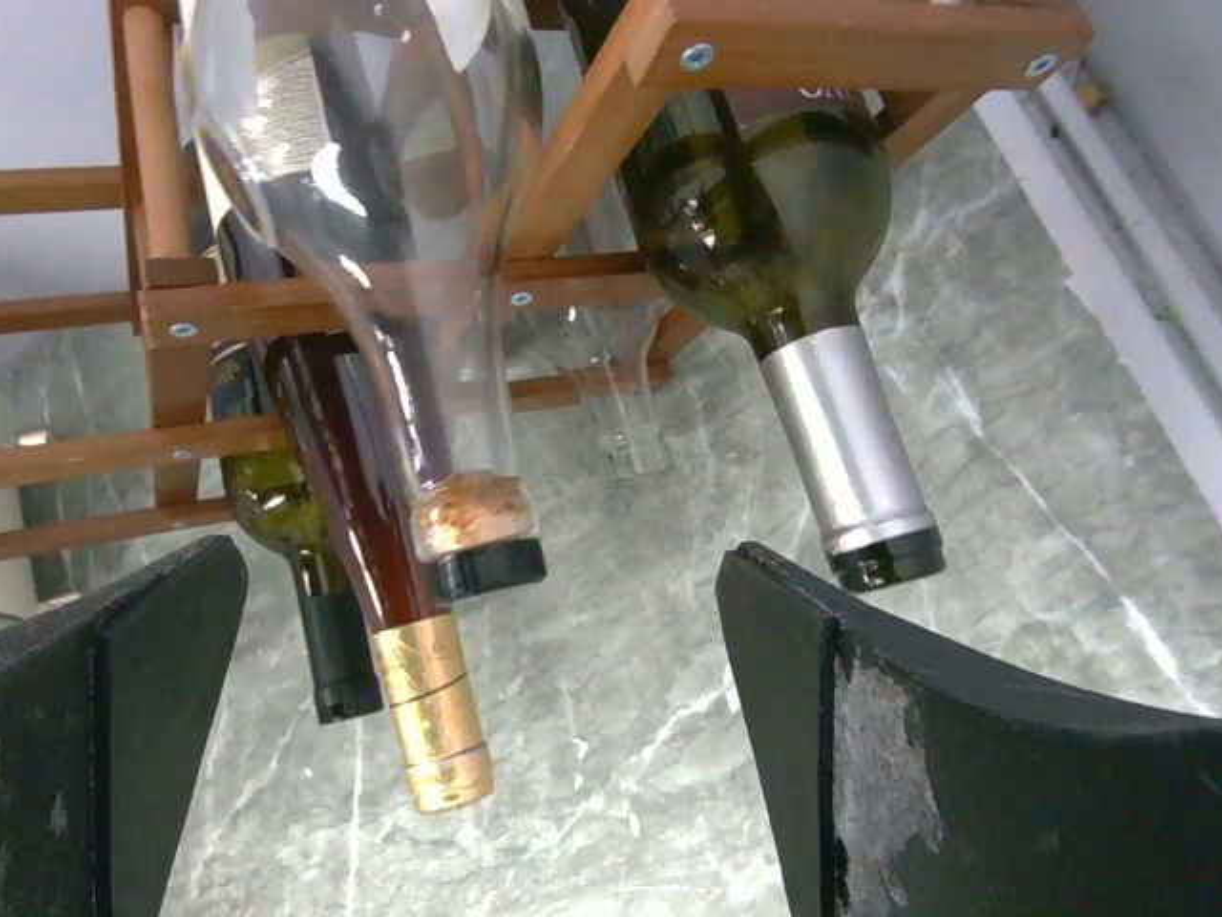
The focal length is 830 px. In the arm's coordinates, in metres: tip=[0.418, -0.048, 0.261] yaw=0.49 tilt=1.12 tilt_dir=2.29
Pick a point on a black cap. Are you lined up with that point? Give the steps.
Black cap: pixel (505, 564)
Spot straight below the gripper: (745, 595)
Offset right in the image ≈ -0.013 m
Offset up in the image ≈ 0.001 m
Image right, in the arm's axes = (cos(yaw), sin(yaw)) = (cos(0.49), sin(0.49)) = (0.882, 0.471)
Image up, in the arm's axes = (-sin(yaw), cos(yaw)) = (-0.471, 0.882)
Move = offset right × image right + offset up × image up = -0.013 × (0.882, 0.471) + 0.001 × (-0.471, 0.882) = (-0.012, -0.005) m
Target = tip + move = (0.418, -0.048) + (-0.012, -0.005) = (0.406, -0.053) m
Distance to move = √((-0.012)² + (-0.005)²) = 0.013 m
Lined up (within 0.02 m)? 0.013 < 0.02, so yes
